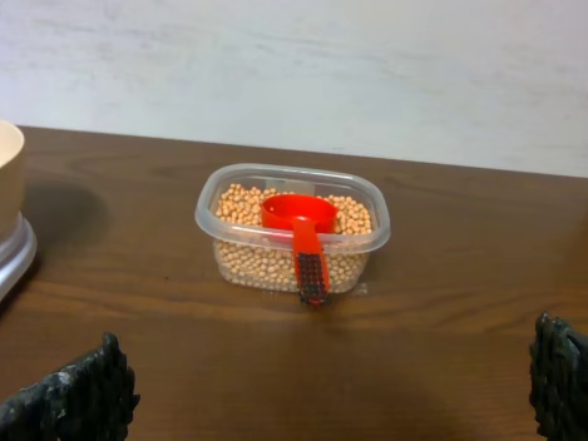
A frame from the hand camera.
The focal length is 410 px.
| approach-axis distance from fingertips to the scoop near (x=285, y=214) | 262 millimetres. |
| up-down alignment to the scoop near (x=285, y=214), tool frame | 72 millimetres down. |
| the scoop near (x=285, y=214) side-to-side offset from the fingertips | 31 millimetres left. |
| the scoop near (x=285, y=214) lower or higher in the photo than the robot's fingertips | Higher. |
